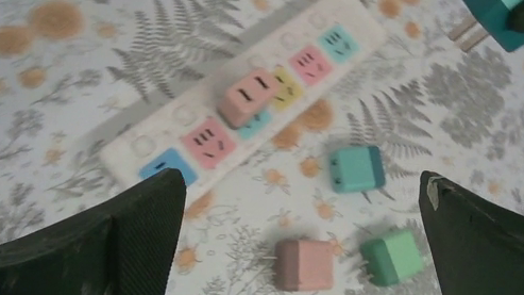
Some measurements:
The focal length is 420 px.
Could you tell me whether the pink cube at pixel (252, 93) would fit into a gap 6 cm wide? Return JSON.

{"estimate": true}

How wide is the teal plug at pixel (356, 167) from the gripper's point of view? Give it in cm. Return JSON.

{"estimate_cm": 5.0}

Need to know how long the pink cube at pixel (252, 93) is before moving on. Give it in cm. Return JSON.

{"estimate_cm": 5.4}

I'd like to know the distance between the teal plug at pixel (356, 167) and the pink cube at pixel (252, 93). Give it in cm. Return JSON.

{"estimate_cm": 12.9}

